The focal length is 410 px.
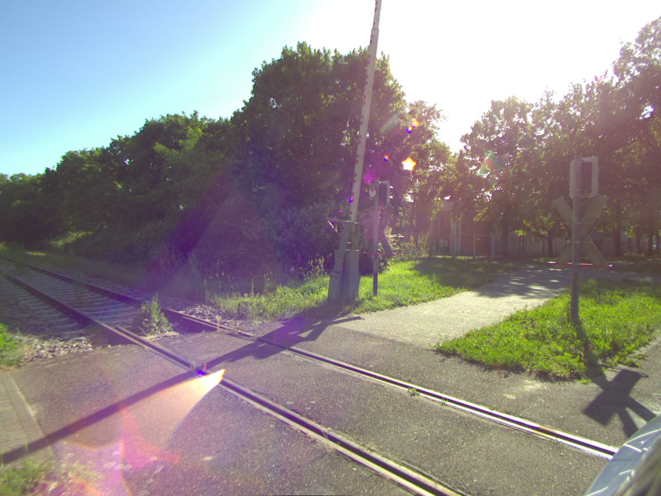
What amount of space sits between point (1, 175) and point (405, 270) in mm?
80131

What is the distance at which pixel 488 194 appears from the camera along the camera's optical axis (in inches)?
1415

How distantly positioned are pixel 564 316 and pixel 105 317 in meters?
8.93

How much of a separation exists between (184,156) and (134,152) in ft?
37.7

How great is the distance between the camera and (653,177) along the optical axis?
25373 mm

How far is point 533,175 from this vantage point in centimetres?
2885

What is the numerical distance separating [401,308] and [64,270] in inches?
741

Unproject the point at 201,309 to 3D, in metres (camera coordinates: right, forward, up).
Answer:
(-2.95, 9.24, -1.36)

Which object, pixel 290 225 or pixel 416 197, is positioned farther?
pixel 416 197

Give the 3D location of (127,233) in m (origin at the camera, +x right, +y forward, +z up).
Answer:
(-14.79, 29.15, 1.01)

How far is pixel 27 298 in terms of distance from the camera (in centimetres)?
1112

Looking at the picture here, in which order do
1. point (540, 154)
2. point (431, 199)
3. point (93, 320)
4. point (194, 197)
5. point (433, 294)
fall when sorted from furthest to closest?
point (431, 199) → point (540, 154) → point (194, 197) → point (433, 294) → point (93, 320)

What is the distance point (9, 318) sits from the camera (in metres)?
7.69

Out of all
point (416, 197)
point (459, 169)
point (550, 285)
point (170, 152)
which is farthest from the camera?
point (416, 197)

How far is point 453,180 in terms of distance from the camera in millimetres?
33919

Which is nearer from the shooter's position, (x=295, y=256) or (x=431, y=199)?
(x=295, y=256)

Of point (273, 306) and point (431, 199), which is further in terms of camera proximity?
point (431, 199)

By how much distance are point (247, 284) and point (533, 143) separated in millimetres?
26178

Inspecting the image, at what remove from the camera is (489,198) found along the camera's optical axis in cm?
3497

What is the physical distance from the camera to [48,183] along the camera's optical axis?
57770 mm

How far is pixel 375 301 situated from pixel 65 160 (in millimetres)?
65854

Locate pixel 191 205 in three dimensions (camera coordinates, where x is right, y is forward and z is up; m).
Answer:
(-6.42, 18.61, 1.88)

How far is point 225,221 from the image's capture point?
56.3 ft
